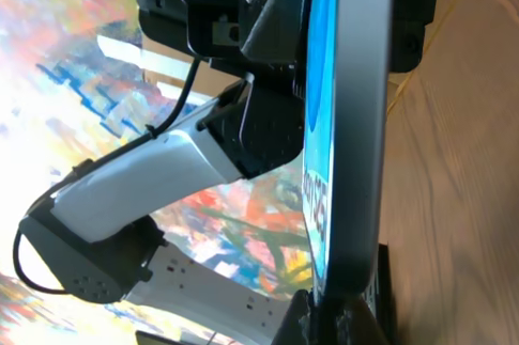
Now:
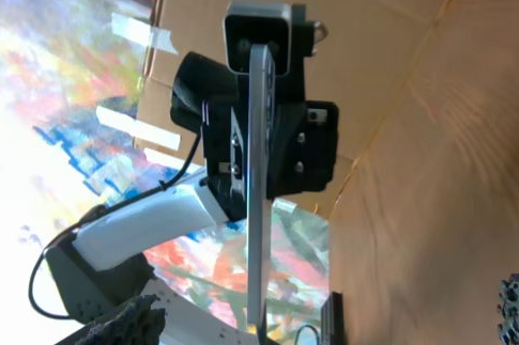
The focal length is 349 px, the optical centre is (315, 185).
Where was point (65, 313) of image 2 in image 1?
[62, 288]
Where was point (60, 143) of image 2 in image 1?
[67, 82]
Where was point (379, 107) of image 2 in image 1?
hidden
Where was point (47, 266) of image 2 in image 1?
[27, 239]
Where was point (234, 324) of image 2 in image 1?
[272, 262]
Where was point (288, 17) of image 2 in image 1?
moved
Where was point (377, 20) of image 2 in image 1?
out of view
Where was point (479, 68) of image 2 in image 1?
out of view
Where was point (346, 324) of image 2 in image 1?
[393, 281]
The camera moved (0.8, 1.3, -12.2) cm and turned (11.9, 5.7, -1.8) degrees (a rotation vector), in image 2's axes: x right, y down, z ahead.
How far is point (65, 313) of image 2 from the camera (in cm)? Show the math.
Match in image 1: (62, 288)
Lens distortion: small
With the camera's turn undone = (62, 288) rotated by (-11.9, -5.7, 1.8) degrees = (-28, 377)
Shift in x = -28 - 65 = -93 px
Pixels from centre = -28 - 315 = -343 px
Depth = (focal length * move right - pixels from centre * move ahead) / shift = (349 * 0.8 - (-343) * (-12.2)) / (-93) = (279.2 - 4184.6) / (-93) = -3905.4 / (-93) = 42.0 cm
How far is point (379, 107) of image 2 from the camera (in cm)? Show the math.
Match in image 1: hidden, so can't triangulate
Depth ~ 87.9 cm
